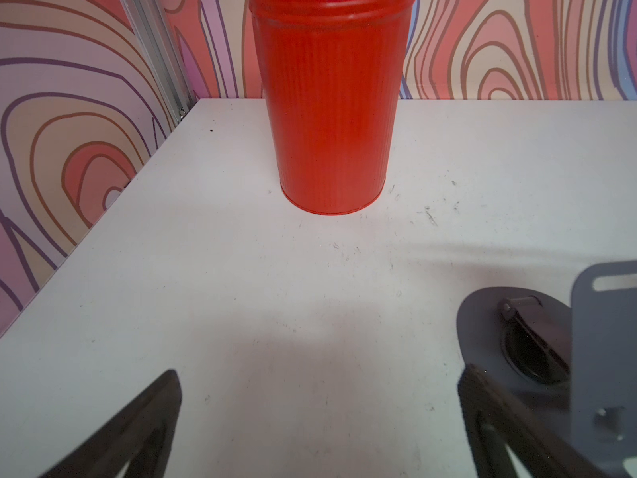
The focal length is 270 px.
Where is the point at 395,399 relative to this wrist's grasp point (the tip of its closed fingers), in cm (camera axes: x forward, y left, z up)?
(5.8, -4.6, -3.6)

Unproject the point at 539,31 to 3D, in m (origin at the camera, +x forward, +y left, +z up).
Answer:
(0.334, -0.272, 0.241)

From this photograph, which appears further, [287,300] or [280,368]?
[287,300]

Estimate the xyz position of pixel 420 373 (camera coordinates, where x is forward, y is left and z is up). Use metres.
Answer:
(0.162, -0.060, -0.075)

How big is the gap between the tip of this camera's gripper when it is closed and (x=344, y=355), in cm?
7.8

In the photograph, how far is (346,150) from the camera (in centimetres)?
19.3

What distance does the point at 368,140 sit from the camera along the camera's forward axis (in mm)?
193

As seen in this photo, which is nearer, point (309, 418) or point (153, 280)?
point (309, 418)

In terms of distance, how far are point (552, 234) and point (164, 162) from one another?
38.8 centimetres

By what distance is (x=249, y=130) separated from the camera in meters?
0.34

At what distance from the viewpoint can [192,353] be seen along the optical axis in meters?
0.17

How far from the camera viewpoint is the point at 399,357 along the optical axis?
0.17m

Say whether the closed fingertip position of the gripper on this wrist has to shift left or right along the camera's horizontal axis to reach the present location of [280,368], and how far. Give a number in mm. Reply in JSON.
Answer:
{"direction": "left", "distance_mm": 21}

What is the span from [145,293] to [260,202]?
0.12 meters

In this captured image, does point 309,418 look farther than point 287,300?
No

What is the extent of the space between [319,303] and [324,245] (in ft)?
0.16

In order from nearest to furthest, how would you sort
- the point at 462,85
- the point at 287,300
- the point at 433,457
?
the point at 433,457
the point at 287,300
the point at 462,85

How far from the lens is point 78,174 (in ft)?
0.93

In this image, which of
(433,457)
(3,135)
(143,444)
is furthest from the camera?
(3,135)

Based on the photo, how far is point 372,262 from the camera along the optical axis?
0.692ft

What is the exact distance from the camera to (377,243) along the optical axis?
222mm

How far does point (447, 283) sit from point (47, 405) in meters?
0.27

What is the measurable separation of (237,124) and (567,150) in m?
0.38

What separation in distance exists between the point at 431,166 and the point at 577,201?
12.3 cm

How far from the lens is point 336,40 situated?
143 millimetres

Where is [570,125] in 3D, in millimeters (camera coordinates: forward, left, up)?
(313, -287, 122)

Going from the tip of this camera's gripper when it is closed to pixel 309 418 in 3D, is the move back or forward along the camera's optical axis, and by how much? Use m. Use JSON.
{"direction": "forward", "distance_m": 0.054}
